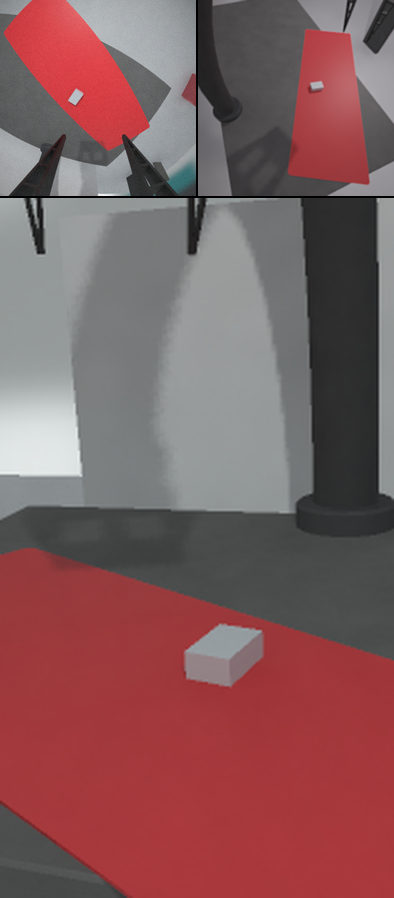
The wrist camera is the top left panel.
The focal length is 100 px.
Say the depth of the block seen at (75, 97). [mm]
306 millimetres
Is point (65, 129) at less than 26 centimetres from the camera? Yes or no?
no
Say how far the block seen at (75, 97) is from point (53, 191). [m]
0.537 metres
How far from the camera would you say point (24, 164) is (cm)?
39.9 centimetres
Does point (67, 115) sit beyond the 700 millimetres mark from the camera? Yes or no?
no
